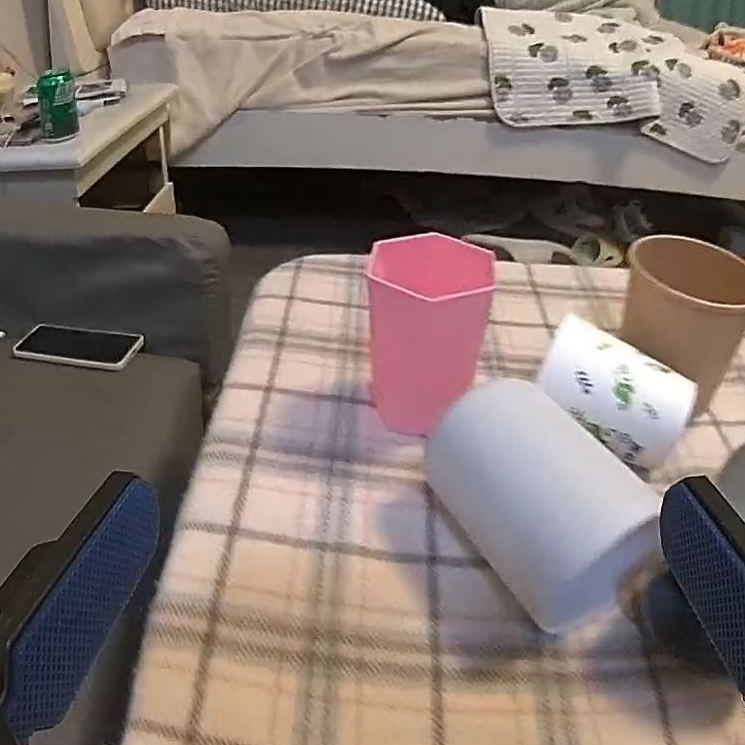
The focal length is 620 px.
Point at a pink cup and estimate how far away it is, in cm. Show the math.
Position in the image: (420, 354)
Endpoints: (371, 334), (483, 334)
Size in pixels = 483 - 371 = 112 px
True size ≈ 5.5 cm
Distance from the camera = focal length · true size / size in pixels = 620 · 5.5 / 112 = 30.4 cm
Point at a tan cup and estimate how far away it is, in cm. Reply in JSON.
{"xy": [715, 282], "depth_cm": 35.9}
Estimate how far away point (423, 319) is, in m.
0.287
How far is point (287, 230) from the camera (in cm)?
156.6
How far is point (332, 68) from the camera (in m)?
1.287
